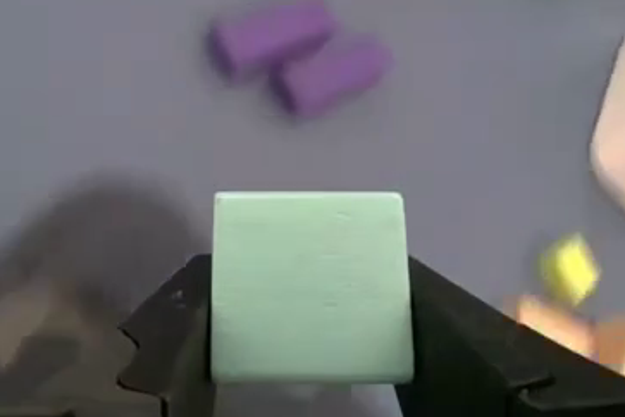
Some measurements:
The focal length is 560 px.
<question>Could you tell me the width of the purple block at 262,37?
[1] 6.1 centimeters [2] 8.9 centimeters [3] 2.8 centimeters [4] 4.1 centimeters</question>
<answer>[3]</answer>
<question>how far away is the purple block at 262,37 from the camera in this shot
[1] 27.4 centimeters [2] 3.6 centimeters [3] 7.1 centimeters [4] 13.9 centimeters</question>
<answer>[1]</answer>
